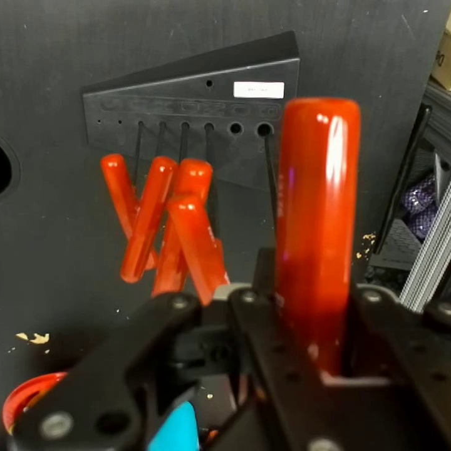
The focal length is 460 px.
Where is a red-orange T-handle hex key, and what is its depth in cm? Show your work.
Position in the image: (322, 119)
Opposite edges: (276, 233), (352, 238)
Span in pixels = sqrt((352 - 276)^2 + (238 - 233)^2) = 76 px
True span ≈ 2.1 cm
Depth = focal length * true span / span in pixels = 460 * 2.1 / 76 = 12.7 cm
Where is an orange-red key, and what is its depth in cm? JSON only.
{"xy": [163, 165], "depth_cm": 23.3}
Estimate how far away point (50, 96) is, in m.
0.424
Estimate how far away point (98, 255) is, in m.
0.520
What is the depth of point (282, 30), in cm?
40.5
